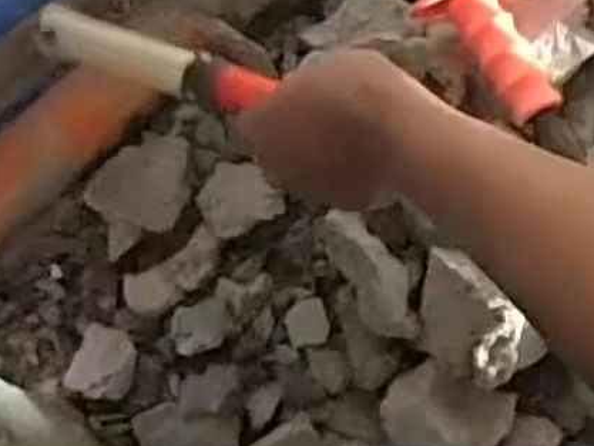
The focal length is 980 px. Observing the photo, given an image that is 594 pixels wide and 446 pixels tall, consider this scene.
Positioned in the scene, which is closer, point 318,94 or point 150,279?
point 318,94

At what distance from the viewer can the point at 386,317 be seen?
576 mm

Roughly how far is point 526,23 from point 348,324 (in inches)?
8.73

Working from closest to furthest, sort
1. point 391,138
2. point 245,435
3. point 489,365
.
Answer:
point 391,138 < point 489,365 < point 245,435

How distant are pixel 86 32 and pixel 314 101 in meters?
0.185

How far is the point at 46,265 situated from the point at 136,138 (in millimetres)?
100

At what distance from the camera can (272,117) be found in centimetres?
44.7

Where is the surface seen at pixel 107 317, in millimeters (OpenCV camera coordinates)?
(-121, 60, 628)

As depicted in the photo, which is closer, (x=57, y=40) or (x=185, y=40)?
(x=57, y=40)

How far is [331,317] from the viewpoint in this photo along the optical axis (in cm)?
60.0

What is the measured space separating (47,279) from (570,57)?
1.188 feet

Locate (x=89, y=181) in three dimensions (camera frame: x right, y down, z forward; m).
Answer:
(-0.130, -0.026, 0.618)

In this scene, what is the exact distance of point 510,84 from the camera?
22.57 inches

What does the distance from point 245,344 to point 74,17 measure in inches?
8.51

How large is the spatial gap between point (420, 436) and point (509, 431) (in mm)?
56

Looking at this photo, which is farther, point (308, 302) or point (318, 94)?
point (308, 302)

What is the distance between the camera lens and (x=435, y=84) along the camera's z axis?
59.9 centimetres

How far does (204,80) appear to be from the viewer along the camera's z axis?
51.7 cm

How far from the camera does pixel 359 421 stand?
589mm

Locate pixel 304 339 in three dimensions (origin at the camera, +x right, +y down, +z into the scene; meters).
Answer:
(0.004, 0.071, 0.595)

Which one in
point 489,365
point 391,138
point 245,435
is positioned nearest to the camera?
point 391,138

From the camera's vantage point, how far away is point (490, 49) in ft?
1.912

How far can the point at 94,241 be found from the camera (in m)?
0.637
